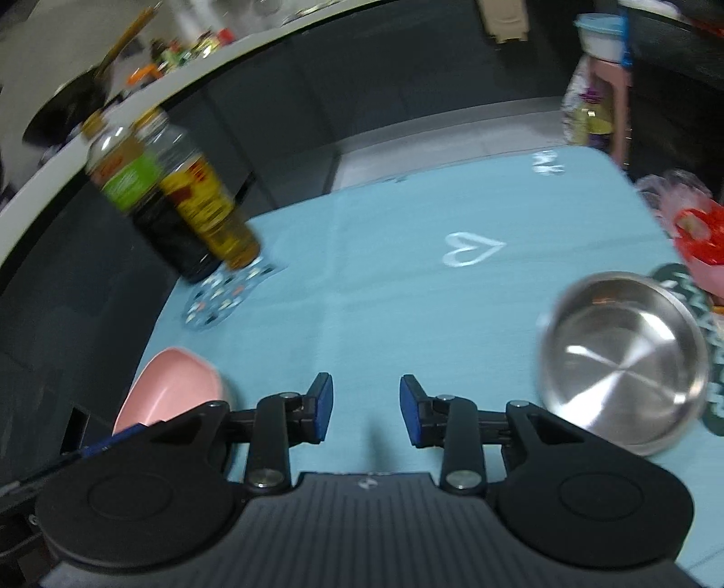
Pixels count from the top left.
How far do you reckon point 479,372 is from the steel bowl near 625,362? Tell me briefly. 10.3 centimetres or so.
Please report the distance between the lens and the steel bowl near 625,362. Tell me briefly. 16.8 centimetres, roughly.
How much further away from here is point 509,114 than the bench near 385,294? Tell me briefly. Around 105.6 centimetres, I think.
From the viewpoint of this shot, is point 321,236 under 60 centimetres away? yes
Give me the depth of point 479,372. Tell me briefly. Roughly 20.9 centimetres from the viewpoint.
